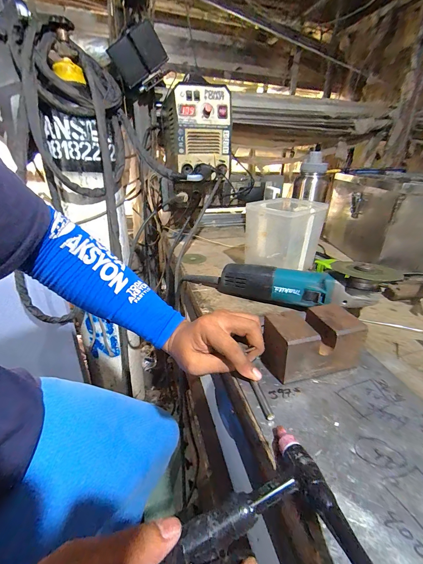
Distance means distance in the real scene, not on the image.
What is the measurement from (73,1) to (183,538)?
2.248 metres

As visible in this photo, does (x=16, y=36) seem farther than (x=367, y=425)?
Yes

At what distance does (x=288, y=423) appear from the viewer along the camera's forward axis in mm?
264

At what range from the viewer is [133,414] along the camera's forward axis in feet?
1.650

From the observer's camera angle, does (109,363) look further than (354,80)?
No

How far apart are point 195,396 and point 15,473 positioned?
42.1 cm

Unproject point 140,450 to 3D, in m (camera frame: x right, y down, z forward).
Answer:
(-0.126, 0.298, 0.456)

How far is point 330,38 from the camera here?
1736mm

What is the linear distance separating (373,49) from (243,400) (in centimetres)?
226.4

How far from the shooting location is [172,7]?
5.130 ft

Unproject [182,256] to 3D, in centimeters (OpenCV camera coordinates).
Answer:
(-7.6, -6.8, 68.4)

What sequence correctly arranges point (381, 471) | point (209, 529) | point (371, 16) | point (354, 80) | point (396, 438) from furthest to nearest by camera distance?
point (354, 80) > point (371, 16) > point (396, 438) > point (381, 471) > point (209, 529)

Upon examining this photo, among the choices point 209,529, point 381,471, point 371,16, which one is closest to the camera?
point 209,529

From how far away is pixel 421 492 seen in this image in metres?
0.210

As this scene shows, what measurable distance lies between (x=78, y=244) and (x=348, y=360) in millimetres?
385

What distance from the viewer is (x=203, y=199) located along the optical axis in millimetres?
844

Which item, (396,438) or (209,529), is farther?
(396,438)

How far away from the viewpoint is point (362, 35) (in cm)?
152.8

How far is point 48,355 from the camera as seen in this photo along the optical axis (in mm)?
938

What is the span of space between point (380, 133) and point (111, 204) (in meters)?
1.440

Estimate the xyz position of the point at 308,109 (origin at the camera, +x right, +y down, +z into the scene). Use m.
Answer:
(0.445, -0.789, 1.178)

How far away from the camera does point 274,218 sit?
0.599m

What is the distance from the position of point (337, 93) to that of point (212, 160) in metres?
1.864
